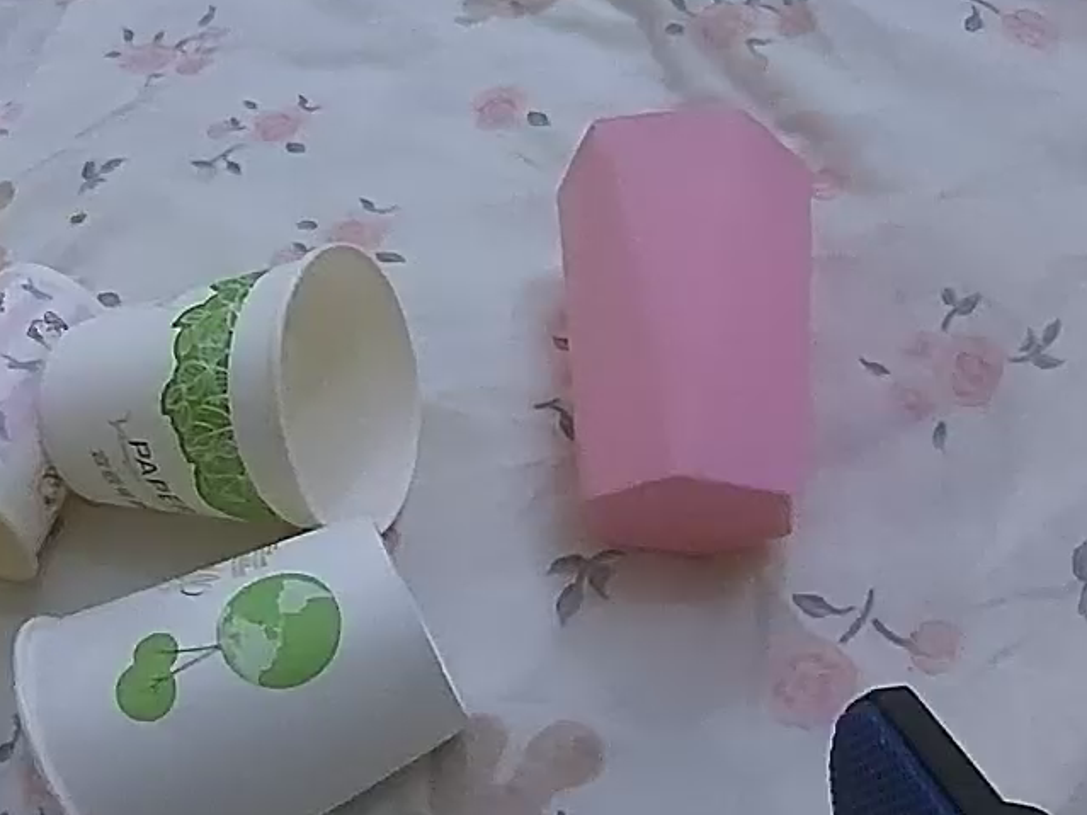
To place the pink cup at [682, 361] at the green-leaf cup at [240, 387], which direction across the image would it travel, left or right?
Left
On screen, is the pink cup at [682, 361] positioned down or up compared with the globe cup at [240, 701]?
Up
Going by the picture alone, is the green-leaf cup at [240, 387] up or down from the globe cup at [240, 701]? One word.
Up
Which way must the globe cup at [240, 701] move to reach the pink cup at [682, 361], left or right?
Right
